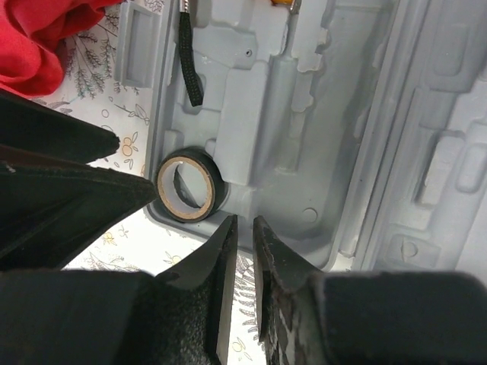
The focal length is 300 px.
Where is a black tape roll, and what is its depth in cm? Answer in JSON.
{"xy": [181, 211], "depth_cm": 18.3}
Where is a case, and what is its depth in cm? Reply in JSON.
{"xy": [340, 119], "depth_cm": 15.0}
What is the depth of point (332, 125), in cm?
15.2
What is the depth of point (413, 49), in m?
0.130
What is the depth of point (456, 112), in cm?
13.2
